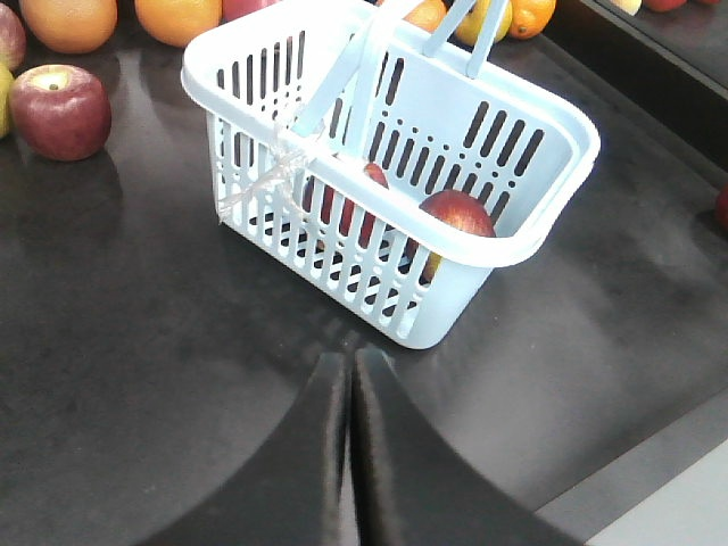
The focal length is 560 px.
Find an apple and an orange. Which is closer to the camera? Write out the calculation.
Apple: at (59, 101), depth ≈ 47.5 cm
Orange: at (69, 25), depth ≈ 58.1 cm
Depths: 47.5 < 58.1
Closer: apple
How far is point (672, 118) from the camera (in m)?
0.726
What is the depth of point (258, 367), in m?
0.412
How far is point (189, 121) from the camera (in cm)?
58.5
